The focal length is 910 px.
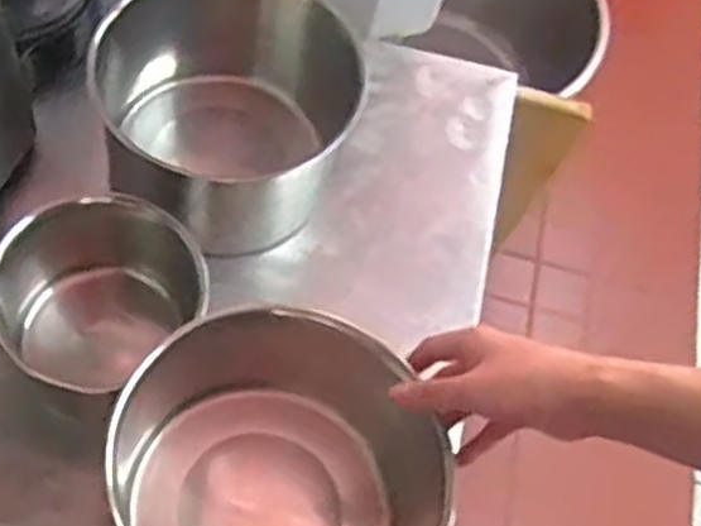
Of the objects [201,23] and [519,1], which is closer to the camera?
[201,23]

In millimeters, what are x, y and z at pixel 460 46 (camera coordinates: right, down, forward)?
(153, -315, 1393)

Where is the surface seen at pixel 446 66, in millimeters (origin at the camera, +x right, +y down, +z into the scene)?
(86, -183, 889)

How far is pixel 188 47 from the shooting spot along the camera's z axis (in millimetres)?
758

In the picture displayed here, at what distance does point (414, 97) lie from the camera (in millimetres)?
872

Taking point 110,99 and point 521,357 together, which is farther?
point 110,99

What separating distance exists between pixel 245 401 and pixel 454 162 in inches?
12.23

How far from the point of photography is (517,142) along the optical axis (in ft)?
3.138

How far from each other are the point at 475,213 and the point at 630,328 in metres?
0.899

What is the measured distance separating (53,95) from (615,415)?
572mm

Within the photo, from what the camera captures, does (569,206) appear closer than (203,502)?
No

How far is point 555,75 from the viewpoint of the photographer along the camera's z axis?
1.351 m

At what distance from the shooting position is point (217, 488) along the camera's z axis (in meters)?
0.666

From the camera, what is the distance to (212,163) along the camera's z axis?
2.641 feet

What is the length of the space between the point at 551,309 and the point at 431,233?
87.8cm

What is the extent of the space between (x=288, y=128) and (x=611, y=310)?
986 mm

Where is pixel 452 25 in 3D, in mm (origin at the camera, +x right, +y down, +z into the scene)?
(140, -338, 1364)

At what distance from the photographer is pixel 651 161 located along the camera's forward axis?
1926 millimetres

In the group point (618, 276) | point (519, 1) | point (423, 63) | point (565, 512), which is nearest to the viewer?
point (423, 63)

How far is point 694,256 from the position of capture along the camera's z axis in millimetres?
1738

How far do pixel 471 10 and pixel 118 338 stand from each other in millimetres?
779

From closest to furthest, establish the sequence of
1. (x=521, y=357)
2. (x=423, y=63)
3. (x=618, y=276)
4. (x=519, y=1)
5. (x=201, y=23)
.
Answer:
(x=521, y=357) → (x=201, y=23) → (x=423, y=63) → (x=519, y=1) → (x=618, y=276)

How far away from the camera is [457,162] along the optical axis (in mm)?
862
